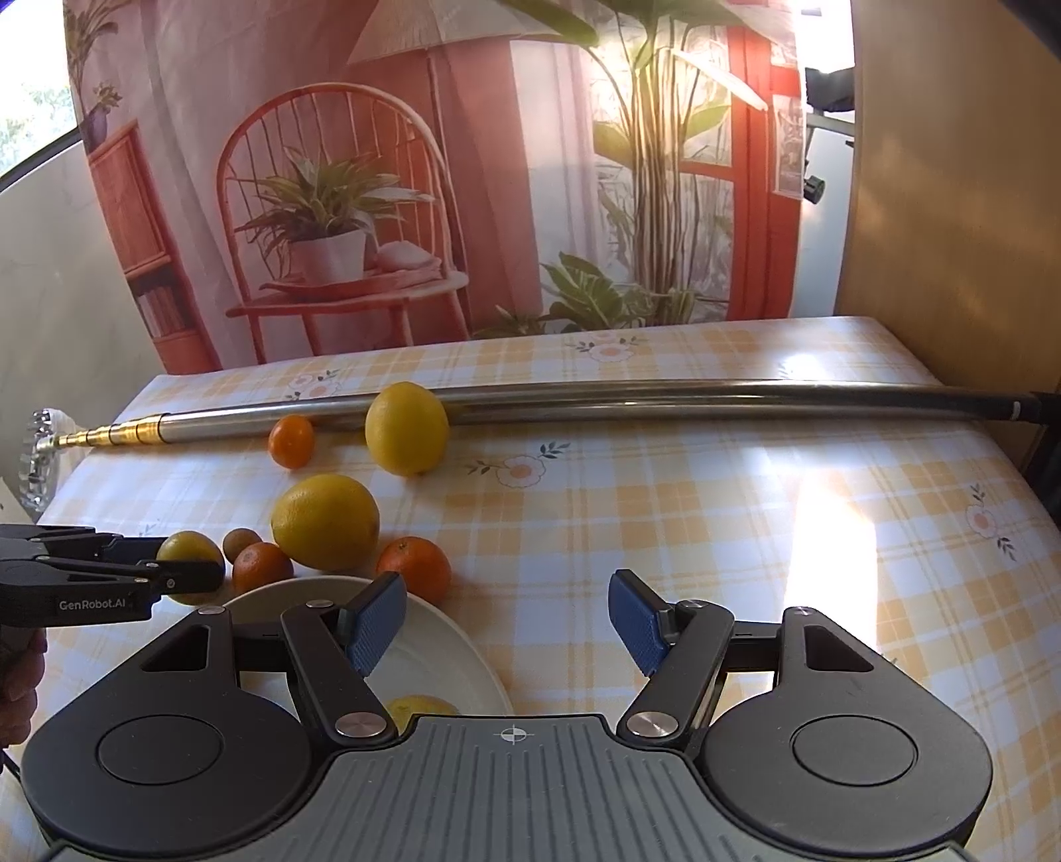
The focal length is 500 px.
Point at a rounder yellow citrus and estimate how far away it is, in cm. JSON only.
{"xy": [186, 546], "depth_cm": 24.2}
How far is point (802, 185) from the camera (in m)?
0.512
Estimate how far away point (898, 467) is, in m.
0.265
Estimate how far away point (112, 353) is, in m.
0.959
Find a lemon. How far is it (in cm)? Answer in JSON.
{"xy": [406, 426], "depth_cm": 29.6}
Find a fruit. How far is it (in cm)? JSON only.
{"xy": [325, 519], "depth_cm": 24.4}
